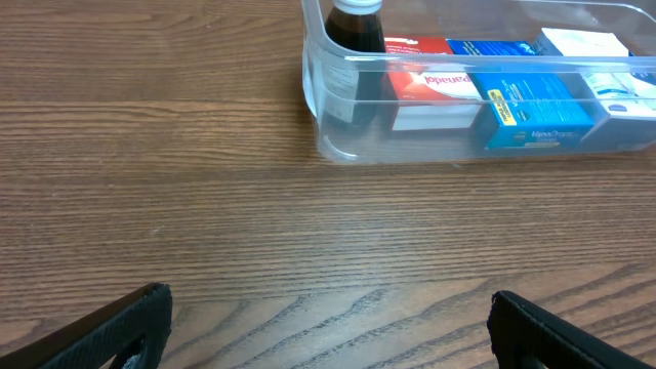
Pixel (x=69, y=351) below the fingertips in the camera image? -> yes
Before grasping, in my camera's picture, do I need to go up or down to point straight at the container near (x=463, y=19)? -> up
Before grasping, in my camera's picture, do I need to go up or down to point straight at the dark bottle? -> up
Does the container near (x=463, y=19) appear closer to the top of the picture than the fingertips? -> yes
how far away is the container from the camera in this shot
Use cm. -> about 29.3 cm
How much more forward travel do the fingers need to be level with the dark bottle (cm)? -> about 15.2 cm
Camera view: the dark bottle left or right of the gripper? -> right
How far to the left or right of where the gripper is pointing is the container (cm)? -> 11.9 cm right
